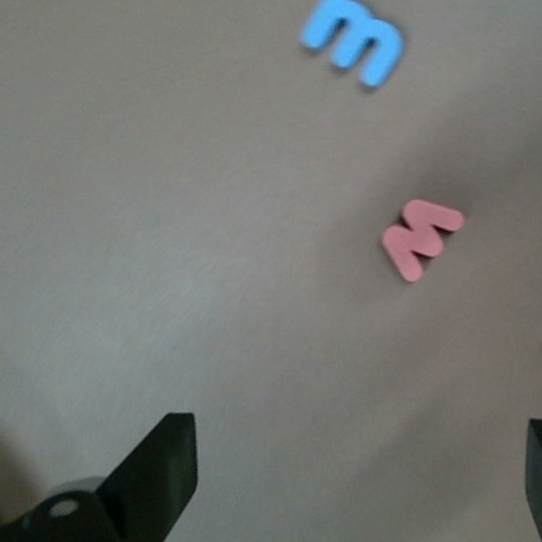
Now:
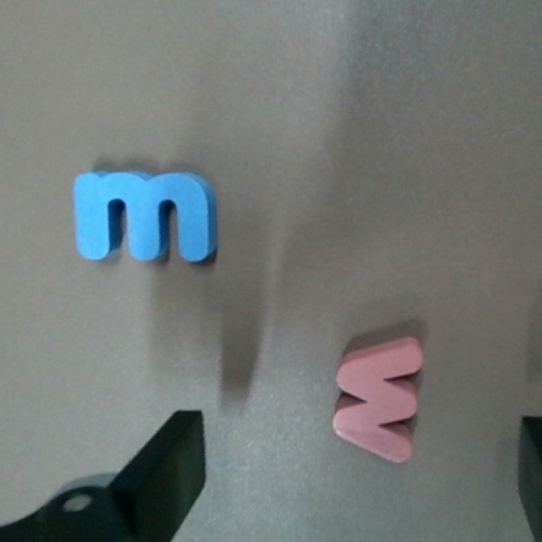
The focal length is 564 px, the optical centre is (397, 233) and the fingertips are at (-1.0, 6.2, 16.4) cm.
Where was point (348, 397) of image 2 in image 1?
[403, 222]
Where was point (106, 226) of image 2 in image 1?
[326, 30]
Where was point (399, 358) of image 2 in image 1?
[448, 216]
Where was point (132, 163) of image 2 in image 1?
[364, 2]
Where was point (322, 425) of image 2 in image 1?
[374, 230]
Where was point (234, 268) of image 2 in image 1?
[382, 104]
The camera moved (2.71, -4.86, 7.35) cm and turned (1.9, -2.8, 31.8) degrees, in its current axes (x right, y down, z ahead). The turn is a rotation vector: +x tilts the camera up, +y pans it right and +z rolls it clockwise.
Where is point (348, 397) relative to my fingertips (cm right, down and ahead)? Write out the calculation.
Same point in image 1: (403, 222)
Lens distortion: small
With the camera's turn undone = (403, 222) rotated by (-1.9, 2.8, -31.8) degrees = (428, 231)
Parallax in y = 231 - 397 = -166 px
Pixels from centre = 231 - 233 = -2 px
Depth = (focal length * move down - pixels from centre * move ahead) / parallax = (564 * (-4.86) - (-2) * 7.35) / (-166) = (-2741.04 - (-14.7)) / (-166) = -2726.34 / (-166) = 16.4 cm
Right of the camera = (x - centre x) * depth / focal length = (348 - 397) * 16.4 / 564 = -1.4 cm
Down from the camera = (y - centre y) * depth / focal length = (397 - 233) * 16.4 / 564 = 4.8 cm
From the fingertips = (right, down, depth) - fingertips = (-1.4, 4.8, 16.4) - (-1.0, 6.2, 16.4) = (-0.4, -1.4, 0.0) cm
Is that point where the fingertips would close? maybe
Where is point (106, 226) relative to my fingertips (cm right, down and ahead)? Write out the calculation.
Same point in image 1: (326, 30)
Lens distortion: small
With the camera's turn undone = (326, 30) rotated by (-1.9, 2.8, -31.8) degrees = (264, 111)
Parallax in x = 264 - 106 = 158 px
Pixels from centre = 264 - 397 = -133 px
Depth = (focal length * move right - pixels from centre * move ahead) / parallax = (564 * 2.71 - (-133) * 7.35) / 158 = (1528.44 - (-977.55)) / 158 = 2505.99 / 158 = 15.9 cm
Right of the camera = (x - centre x) * depth / focal length = (106 - 397) * 15.9 / 564 = -8.2 cm
Down from the camera = (y - centre y) * depth / focal length = (226 - 233) * 15.9 / 564 = -0.2 cm
From the fingertips = (right, down, depth) - fingertips = (-8.2, -0.2, 15.9) - (-1.0, 6.2, 16.4) = (-7.2, -6.4, -0.5) cm
Is that point where the fingertips would close? no
